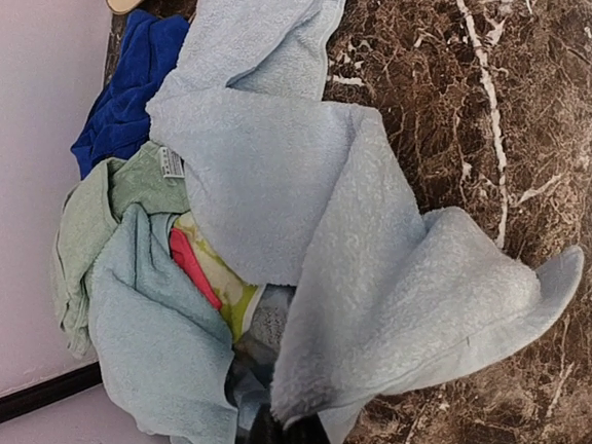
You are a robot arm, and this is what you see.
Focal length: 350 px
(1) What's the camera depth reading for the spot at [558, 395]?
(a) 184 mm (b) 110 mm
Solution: a
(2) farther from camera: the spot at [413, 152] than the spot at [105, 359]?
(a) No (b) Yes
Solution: a
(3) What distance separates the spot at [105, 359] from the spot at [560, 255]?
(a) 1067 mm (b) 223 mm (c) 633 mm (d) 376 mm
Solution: d
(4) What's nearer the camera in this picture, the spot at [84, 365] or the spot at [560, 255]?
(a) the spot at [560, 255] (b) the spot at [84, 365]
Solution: a
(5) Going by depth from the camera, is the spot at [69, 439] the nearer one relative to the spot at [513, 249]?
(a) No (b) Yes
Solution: a
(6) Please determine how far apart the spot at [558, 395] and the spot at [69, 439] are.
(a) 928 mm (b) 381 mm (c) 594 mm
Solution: c
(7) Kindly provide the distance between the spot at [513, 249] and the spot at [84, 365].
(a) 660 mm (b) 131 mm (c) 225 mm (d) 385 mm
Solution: a
